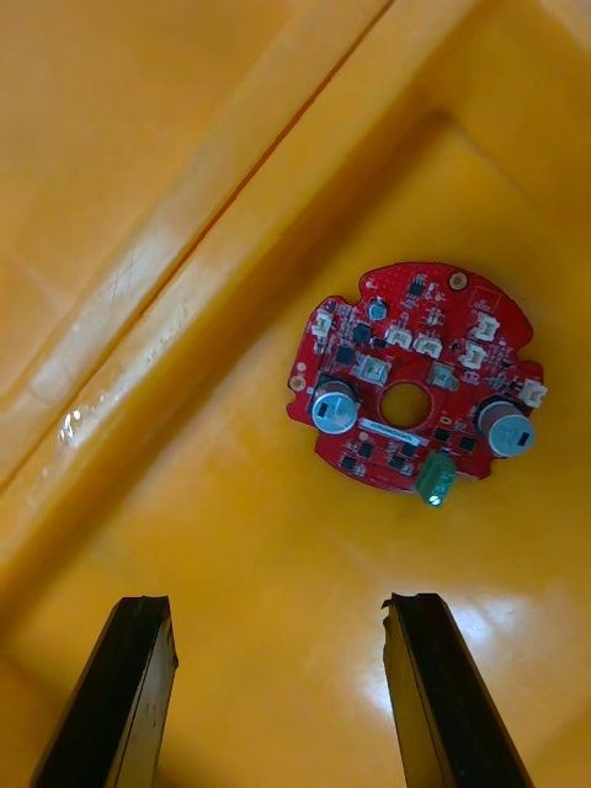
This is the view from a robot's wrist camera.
is the round red circuit board thinner than 45 millimeters across
True or false?
False.
How far back from the lens is the round red circuit board? Roughly is fine. Reply in plain English.
It's about 182 millimeters away.
